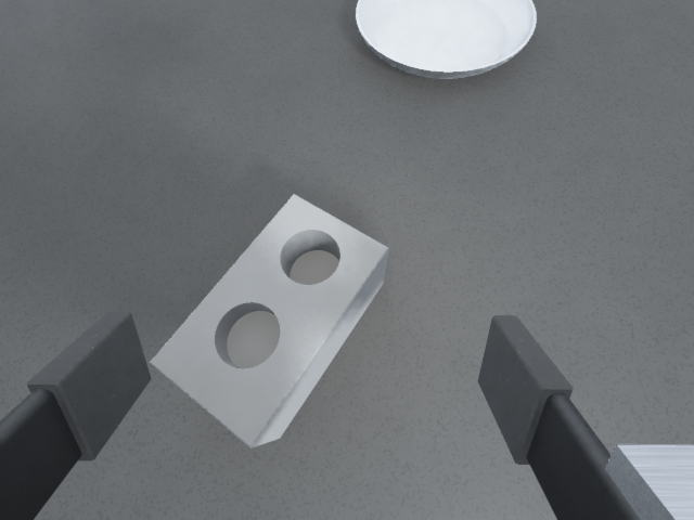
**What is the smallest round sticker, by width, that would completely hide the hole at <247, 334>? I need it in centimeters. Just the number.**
2.4

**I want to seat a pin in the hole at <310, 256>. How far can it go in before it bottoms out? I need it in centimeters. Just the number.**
2.0

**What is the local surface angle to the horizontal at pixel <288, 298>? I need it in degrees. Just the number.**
0

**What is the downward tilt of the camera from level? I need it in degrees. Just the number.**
66

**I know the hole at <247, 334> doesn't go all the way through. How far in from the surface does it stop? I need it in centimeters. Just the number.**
1.2

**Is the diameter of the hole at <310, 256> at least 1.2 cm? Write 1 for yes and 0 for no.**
1

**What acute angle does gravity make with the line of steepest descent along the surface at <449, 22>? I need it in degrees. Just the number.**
90

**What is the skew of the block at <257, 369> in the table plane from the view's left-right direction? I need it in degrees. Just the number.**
56

